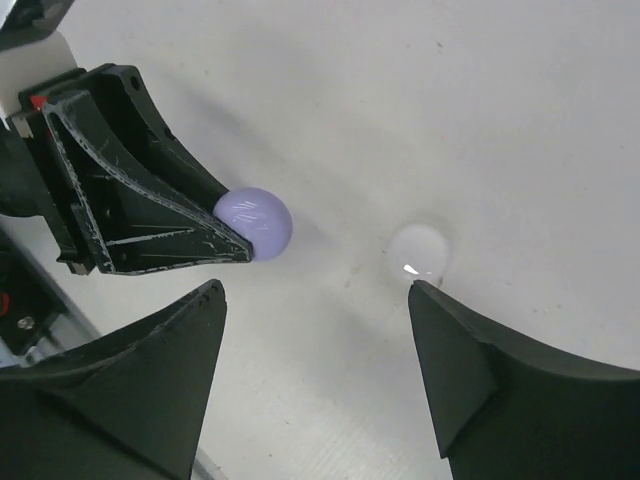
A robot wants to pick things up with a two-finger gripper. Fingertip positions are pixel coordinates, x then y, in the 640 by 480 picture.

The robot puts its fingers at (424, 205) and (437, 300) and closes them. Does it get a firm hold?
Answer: Yes

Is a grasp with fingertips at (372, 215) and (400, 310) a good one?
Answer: No

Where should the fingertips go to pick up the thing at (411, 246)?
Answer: [[374, 256], [463, 251]]

